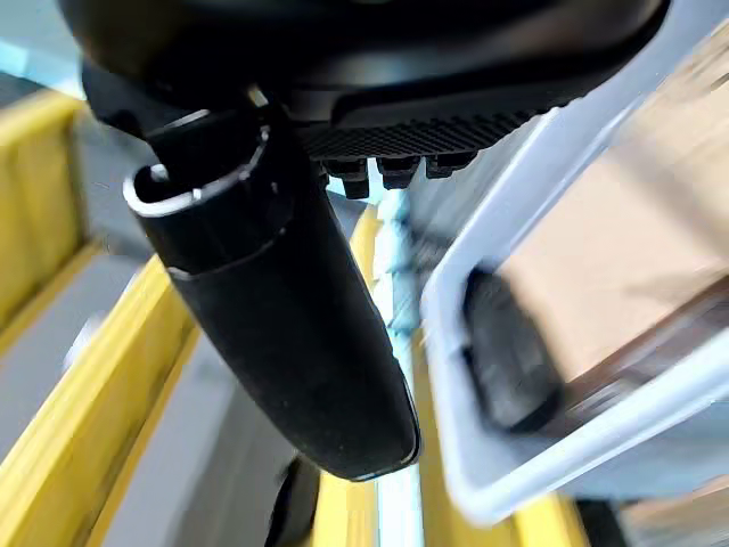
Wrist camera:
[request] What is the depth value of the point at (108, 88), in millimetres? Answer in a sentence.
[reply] The distance from the camera to the point at (108, 88) is 44 mm.
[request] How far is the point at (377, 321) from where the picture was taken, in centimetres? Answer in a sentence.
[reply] In camera coordinates, the point at (377, 321) has a depth of 7.2 cm.
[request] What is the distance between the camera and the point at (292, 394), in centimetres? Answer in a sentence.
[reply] The distance from the camera to the point at (292, 394) is 6.8 cm.
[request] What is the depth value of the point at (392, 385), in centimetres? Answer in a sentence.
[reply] The range from the camera to the point at (392, 385) is 7.5 cm.
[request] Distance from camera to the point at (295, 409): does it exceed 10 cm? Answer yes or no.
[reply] No.
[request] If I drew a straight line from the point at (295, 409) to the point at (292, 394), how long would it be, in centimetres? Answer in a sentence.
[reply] A string stretched from the point at (295, 409) to the point at (292, 394) would measure 0.4 cm.
